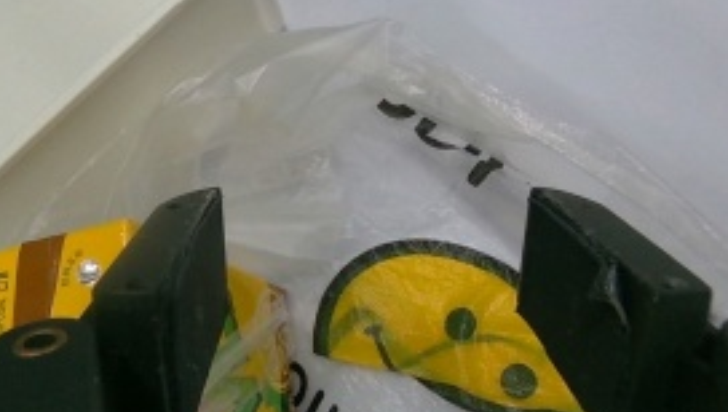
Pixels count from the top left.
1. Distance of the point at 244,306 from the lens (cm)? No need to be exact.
18cm, roughly.
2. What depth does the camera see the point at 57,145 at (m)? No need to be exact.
Close to 0.19m.
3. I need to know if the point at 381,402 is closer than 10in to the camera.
Yes
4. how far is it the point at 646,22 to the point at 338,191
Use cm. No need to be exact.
Looks like 14cm.
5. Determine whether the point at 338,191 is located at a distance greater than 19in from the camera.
No
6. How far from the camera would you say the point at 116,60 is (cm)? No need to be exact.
About 18cm.
